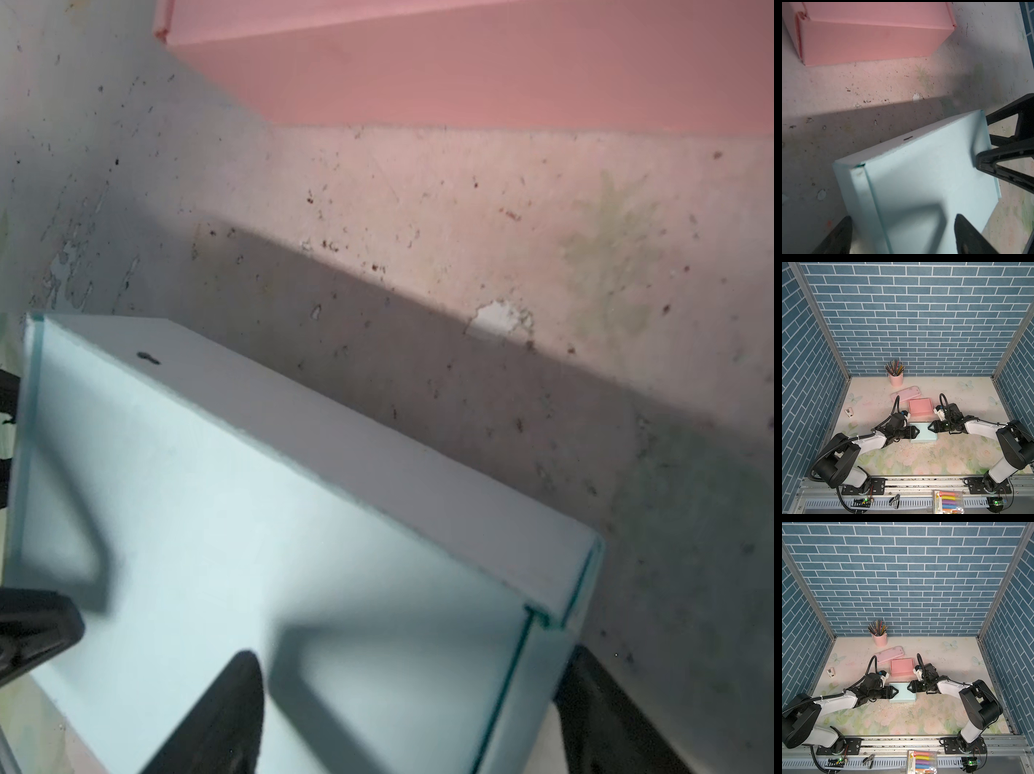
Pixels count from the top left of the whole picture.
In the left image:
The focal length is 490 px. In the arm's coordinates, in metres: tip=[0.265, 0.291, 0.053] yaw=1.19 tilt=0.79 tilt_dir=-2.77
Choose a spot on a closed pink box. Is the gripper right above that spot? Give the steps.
Closed pink box: pixel (507, 34)
Where the gripper would land: (396, 675)
Gap right in the picture ≈ 0.024 m
Gap up in the picture ≈ 0.111 m
Picture right, in the arm's axes = (cos(yaw), sin(yaw)) = (cos(1.19), sin(1.19)) = (0.372, 0.928)
Picture up, in the arm's axes = (-sin(yaw), cos(yaw)) = (-0.928, 0.372)
Move = gap right × picture right + gap up × picture up = 0.024 × (0.372, 0.928) + 0.111 × (-0.928, 0.372) = (-0.094, 0.064) m
Target = tip + move = (0.265, 0.291) + (-0.094, 0.064) = (0.171, 0.355) m
Distance to move = √((-0.094)² + 0.064²) = 0.114 m
Lined up (within 0.02 m)? 0.114 ≥ 0.02, so no
